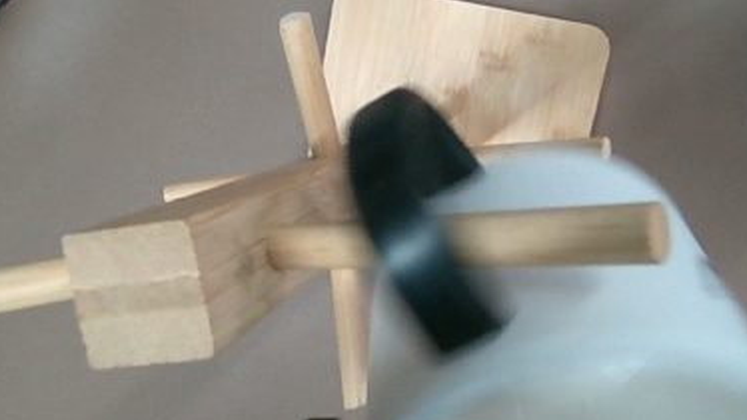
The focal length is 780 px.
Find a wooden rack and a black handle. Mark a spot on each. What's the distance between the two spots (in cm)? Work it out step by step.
Wooden rack: pixel (156, 287), depth ≈ 13.0 cm
Black handle: pixel (416, 217), depth ≈ 12.8 cm
Offset across the image ≈ 4.5 cm
Depth offset = 13.0 - 12.8 = 0.2 cm
Total distance = √(offset across the image² + depth offset²) = √(4.5² + 0.2²) = 4.5 cm
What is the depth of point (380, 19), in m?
0.45
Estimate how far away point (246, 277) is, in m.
0.15
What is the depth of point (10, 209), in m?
0.52
